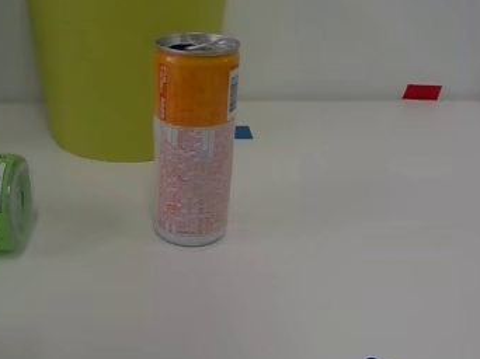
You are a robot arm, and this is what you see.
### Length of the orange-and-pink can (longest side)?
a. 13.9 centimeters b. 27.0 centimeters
a. 13.9 centimeters

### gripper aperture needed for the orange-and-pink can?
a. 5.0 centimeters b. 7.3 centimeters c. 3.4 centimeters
a. 5.0 centimeters

